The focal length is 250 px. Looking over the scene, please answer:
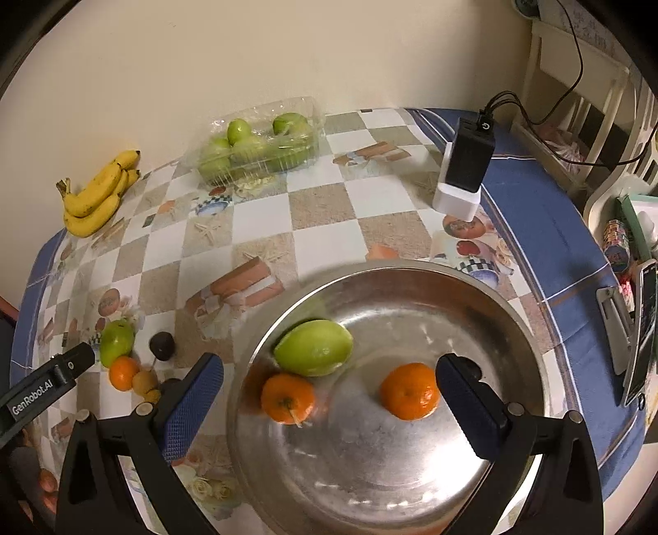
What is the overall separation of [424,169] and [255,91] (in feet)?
0.973

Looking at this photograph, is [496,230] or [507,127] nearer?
[496,230]

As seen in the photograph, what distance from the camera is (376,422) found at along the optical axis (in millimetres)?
162

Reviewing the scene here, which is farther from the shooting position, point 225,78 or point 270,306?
point 225,78

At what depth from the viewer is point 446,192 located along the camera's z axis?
8.78 inches

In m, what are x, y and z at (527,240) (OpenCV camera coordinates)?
(0.227, -0.049, 0.219)

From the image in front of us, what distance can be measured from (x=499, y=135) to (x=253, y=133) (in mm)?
432

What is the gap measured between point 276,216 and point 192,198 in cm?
14.6

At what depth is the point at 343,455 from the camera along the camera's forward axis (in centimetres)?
15.2

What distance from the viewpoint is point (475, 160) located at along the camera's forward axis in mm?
184

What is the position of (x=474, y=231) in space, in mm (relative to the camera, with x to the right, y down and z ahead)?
(155, -54, 230)

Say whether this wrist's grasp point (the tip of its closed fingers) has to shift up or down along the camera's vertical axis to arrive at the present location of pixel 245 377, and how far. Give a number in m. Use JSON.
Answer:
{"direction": "down", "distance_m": 0.028}

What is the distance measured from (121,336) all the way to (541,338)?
407mm

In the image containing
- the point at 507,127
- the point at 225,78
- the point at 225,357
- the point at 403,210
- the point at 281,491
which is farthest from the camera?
the point at 507,127

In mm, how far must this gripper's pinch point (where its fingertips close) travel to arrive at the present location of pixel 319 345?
34

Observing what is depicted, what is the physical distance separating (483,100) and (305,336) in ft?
1.844

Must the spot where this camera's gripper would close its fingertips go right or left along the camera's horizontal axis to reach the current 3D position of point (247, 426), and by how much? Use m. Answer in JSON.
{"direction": "left", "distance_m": 0.056}

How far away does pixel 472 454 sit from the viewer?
0.138 m

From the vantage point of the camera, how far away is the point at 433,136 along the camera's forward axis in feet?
1.042

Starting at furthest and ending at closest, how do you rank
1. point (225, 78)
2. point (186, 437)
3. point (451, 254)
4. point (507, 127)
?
point (507, 127), point (225, 78), point (451, 254), point (186, 437)

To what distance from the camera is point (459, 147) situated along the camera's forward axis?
182mm

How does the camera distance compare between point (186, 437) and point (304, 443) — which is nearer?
point (186, 437)

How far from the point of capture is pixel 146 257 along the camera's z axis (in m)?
0.261

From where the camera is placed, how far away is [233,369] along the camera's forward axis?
0.192 metres

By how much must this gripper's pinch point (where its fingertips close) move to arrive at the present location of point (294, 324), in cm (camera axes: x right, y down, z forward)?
(-2.5, -0.6, 5.1)

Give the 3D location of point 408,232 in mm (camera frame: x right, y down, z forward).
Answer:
(79, -49, 236)

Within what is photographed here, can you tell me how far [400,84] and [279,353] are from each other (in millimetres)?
459
